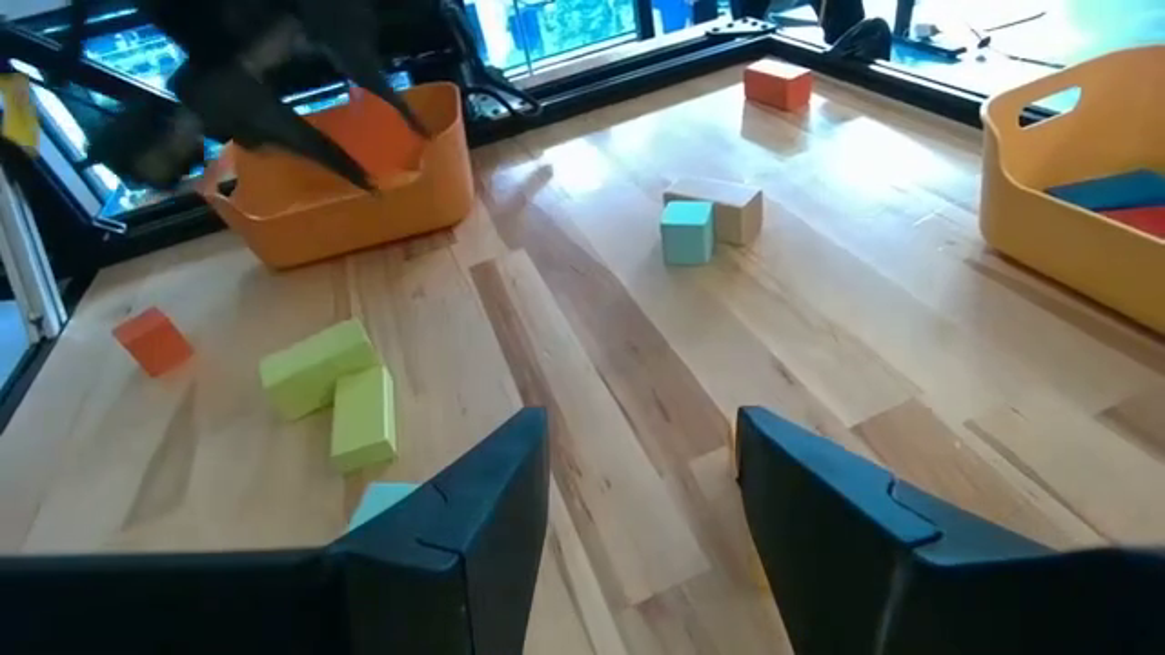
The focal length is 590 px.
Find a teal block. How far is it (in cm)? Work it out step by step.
Pixel: (685, 226)
Edges: (688, 202), (688, 264)
Size in the image = 264 − 202 = 62 px
Actual size ≈ 4.0 cm
Distance = focal length × actual size ÷ size in the image = 590 × 4.0 ÷ 62 = 38.1 cm
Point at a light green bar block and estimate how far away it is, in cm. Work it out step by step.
Pixel: (301, 372)
Edges: (269, 394), (371, 346)
Size in the image = √((371 − 269)² + (394 − 346)²) = 113 px
Actual size ≈ 5.9 cm
Distance = focal length × actual size ÷ size in the image = 590 × 5.9 ÷ 113 = 30.8 cm
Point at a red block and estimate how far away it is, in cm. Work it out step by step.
Pixel: (778, 82)
Edges: (744, 74), (810, 94)
Size in the image = √((810 − 744)² + (94 − 74)²) = 69 px
Actual size ≈ 6.6 cm
Distance = focal length × actual size ÷ size in the image = 590 × 6.6 ÷ 69 = 56.4 cm
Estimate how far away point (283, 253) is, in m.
0.462
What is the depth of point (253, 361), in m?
0.389
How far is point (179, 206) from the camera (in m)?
0.570
